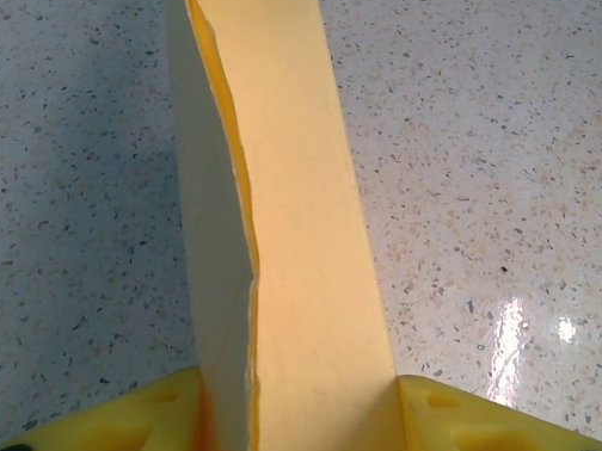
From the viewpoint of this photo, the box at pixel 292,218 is 3.8 inches away.
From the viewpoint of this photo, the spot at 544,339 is 7.9 inches away.
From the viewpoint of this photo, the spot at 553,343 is 7.9 inches away.
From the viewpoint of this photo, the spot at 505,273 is 8.4 inches away.
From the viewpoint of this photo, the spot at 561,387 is 7.6 inches away.
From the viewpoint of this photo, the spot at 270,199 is 3.9 inches away.
